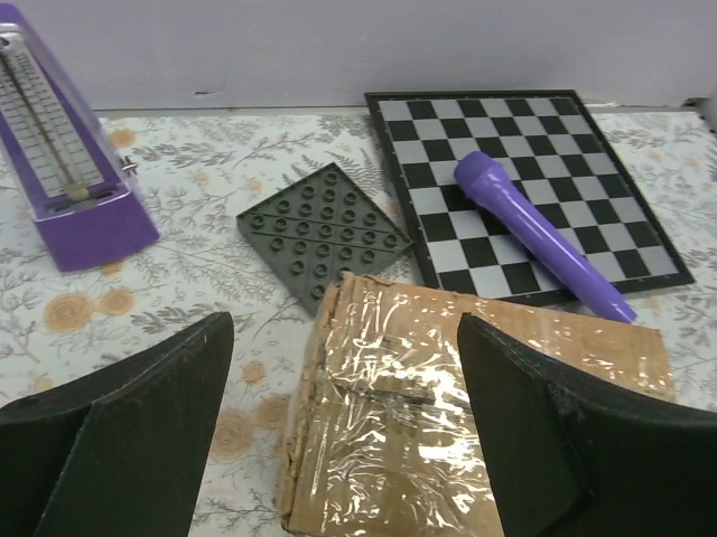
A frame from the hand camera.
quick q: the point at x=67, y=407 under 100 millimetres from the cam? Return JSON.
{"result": true}
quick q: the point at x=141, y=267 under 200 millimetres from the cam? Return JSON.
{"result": false}
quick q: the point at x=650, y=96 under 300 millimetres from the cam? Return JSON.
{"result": false}
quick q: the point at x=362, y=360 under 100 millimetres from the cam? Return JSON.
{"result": false}
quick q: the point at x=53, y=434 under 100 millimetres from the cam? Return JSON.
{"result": true}
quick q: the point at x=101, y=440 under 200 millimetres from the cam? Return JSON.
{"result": true}
